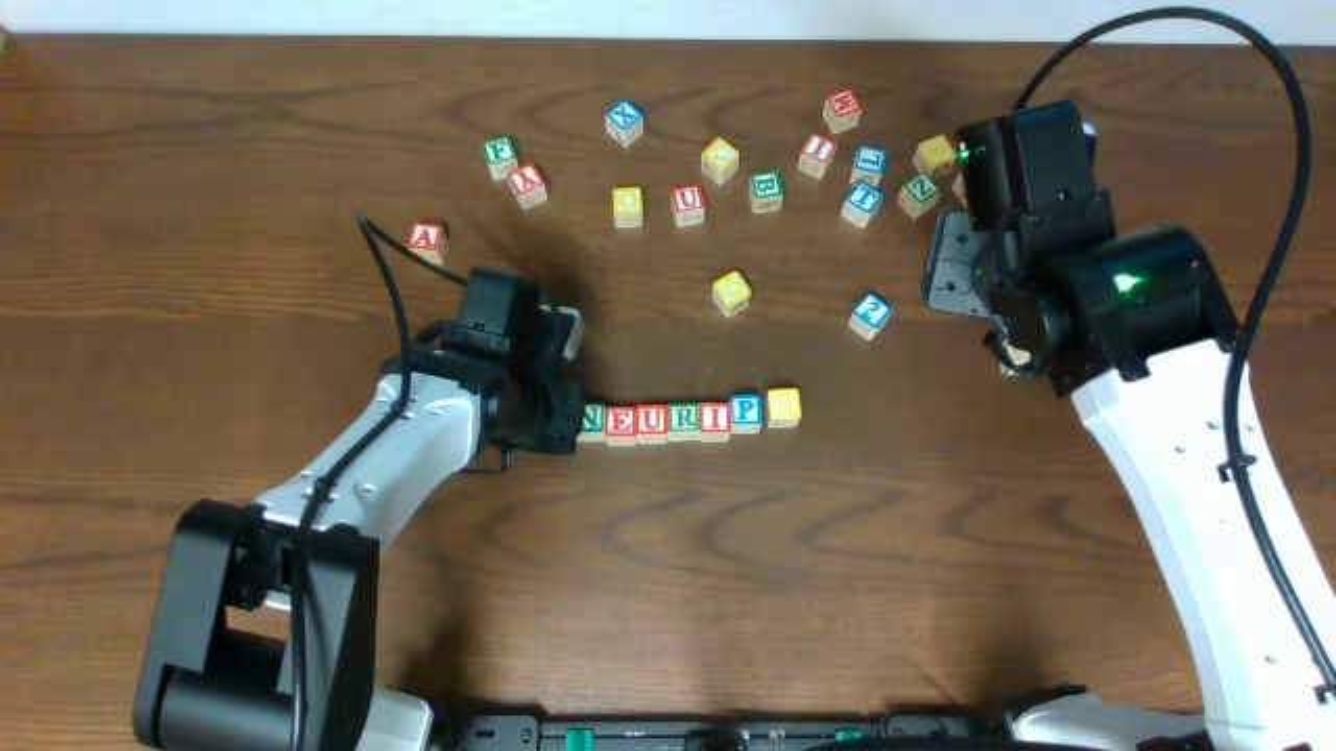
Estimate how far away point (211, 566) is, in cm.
43.9
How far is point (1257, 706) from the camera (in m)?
0.398
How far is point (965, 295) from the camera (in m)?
0.626
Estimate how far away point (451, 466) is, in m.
0.606
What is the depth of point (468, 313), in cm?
70.1
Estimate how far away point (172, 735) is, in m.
0.440
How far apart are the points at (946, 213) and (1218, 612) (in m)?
0.310
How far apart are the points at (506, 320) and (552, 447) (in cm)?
14.6
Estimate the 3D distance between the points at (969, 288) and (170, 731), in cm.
51.5
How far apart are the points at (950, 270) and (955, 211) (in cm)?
3.8
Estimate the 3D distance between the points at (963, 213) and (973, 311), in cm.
6.4
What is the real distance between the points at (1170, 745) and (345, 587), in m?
0.411
